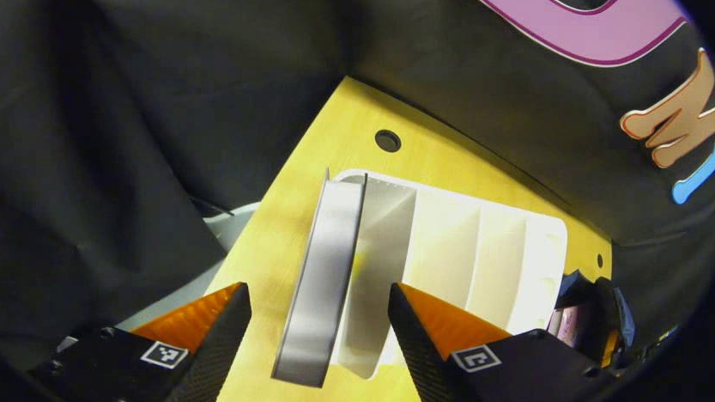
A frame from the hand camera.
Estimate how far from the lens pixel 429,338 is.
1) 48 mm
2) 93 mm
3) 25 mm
2)
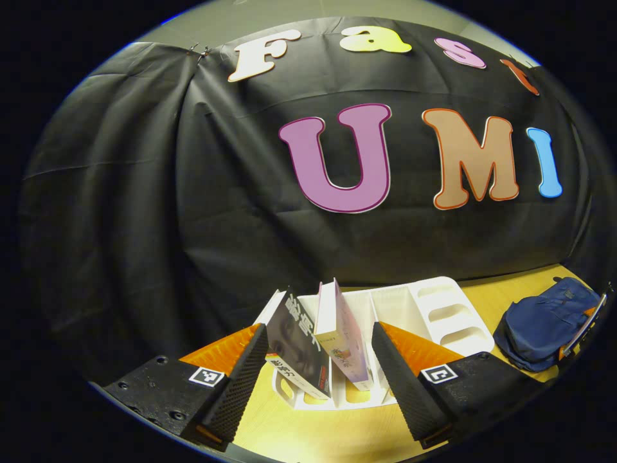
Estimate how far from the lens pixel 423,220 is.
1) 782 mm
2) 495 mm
2)
